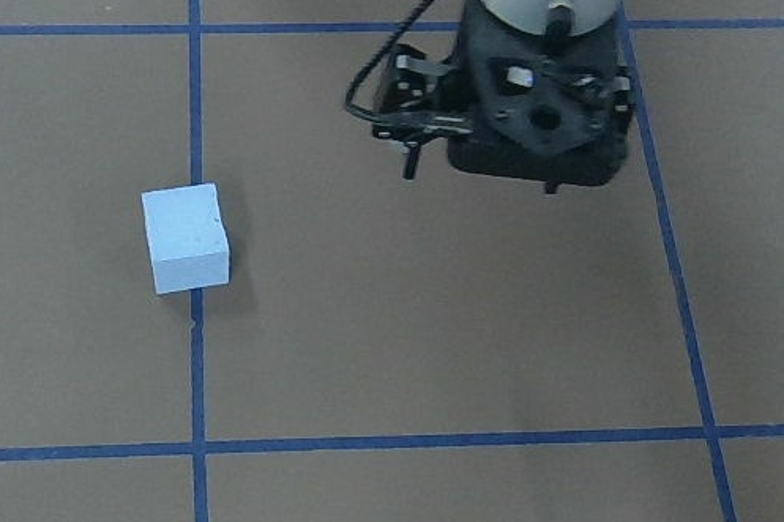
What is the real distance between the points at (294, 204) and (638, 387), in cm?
31.7
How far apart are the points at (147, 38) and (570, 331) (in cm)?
45.4
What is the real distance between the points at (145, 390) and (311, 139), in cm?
27.2
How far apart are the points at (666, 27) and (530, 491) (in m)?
0.476
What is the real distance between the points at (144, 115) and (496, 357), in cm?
36.7
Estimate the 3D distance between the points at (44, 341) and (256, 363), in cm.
16.8
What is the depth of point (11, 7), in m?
1.004
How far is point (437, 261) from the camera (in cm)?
91.3
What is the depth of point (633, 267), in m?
0.917
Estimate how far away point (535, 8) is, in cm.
52.7
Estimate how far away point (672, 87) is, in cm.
100.0
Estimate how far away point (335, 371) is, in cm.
86.6
